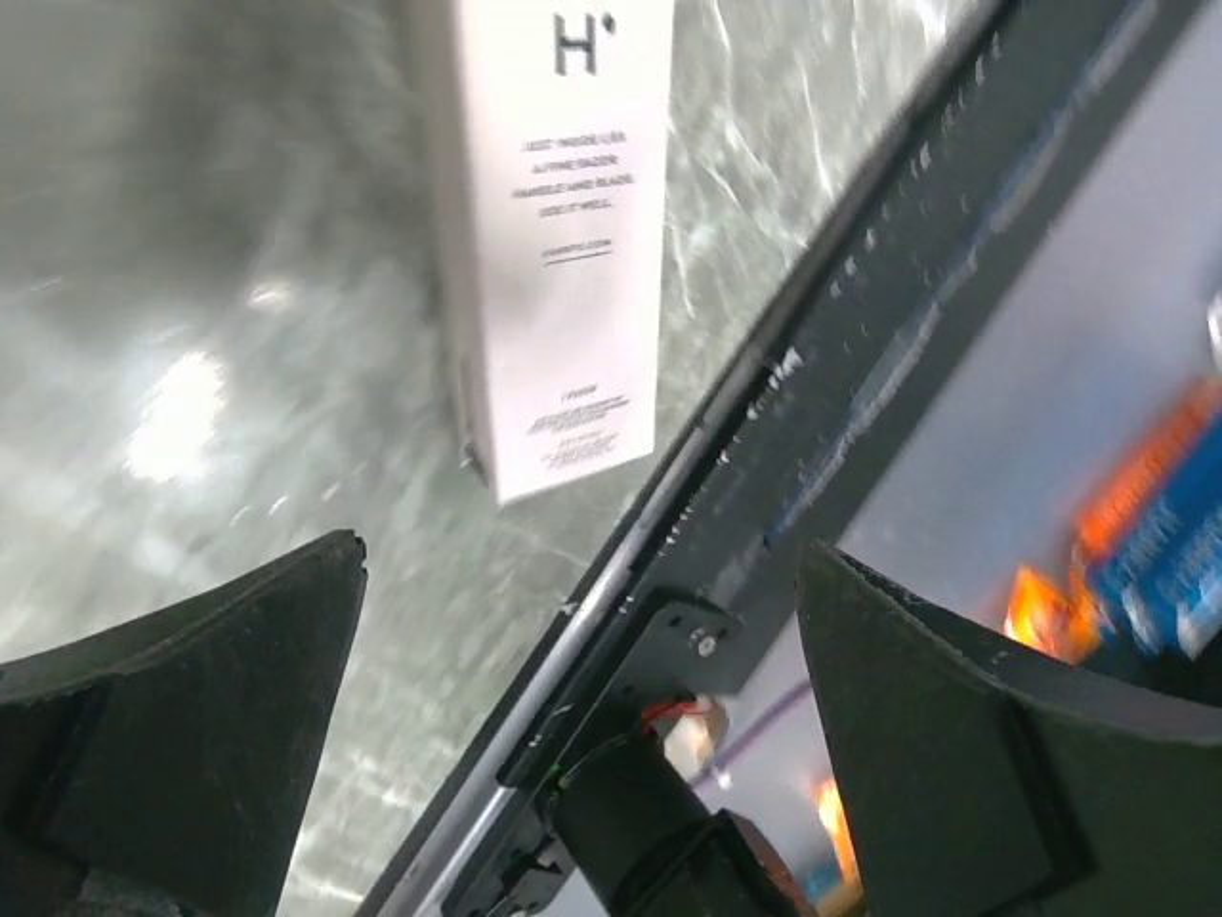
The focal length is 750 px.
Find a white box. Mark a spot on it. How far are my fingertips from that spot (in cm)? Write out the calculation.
Where the fingertips would meet: at (578, 552), depth ≈ 14.9 cm
White box: at (545, 94), depth ≈ 17.2 cm
Ahead = object depth − fingertip depth = 17.2 − 14.9 = 2.3 cm
Right of the fingertips ≈ -0.9 cm
Down from the fingertips ≈ -10.3 cm
Distance = √(ahead² + right² + down²) = √(2.3² + (-0.9)² + (-10.3)²) = 10.6 cm
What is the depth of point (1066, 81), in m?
0.326
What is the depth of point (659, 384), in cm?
28.4
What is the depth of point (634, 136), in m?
0.189
